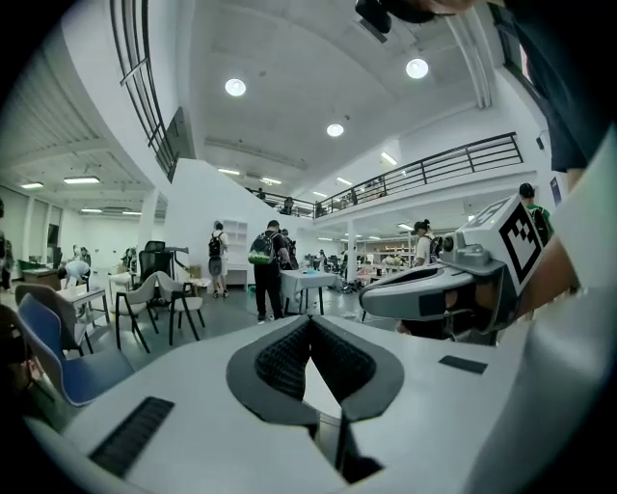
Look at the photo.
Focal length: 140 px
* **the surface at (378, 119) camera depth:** 4.10 metres
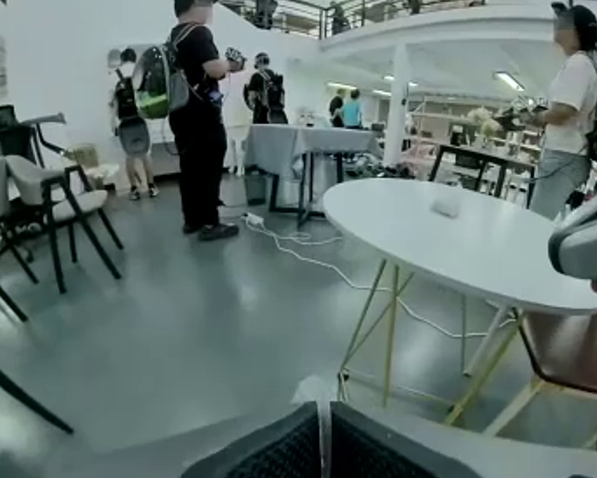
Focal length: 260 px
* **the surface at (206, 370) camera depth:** 0.89 metres
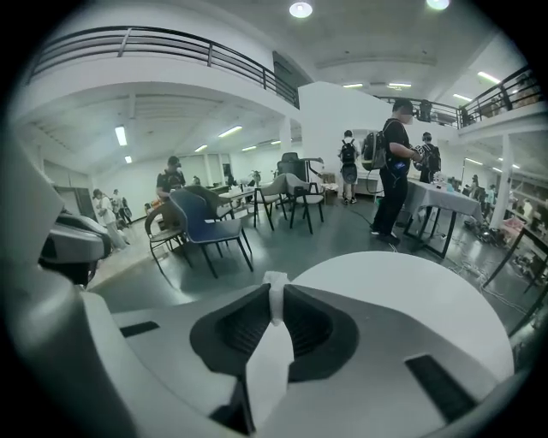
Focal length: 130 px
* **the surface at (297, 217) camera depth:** 2.38 metres
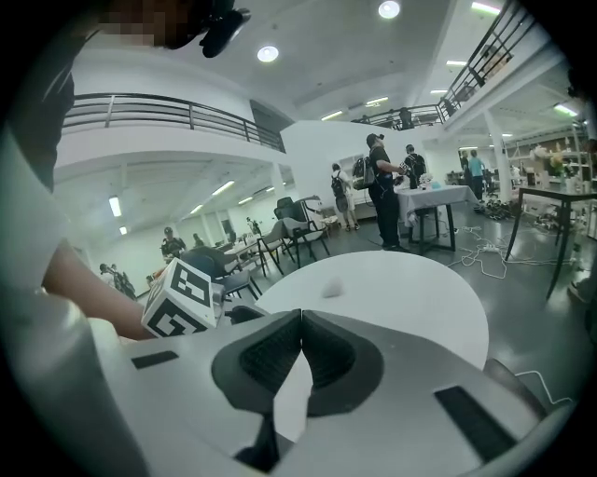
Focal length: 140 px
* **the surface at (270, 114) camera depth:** 4.80 metres
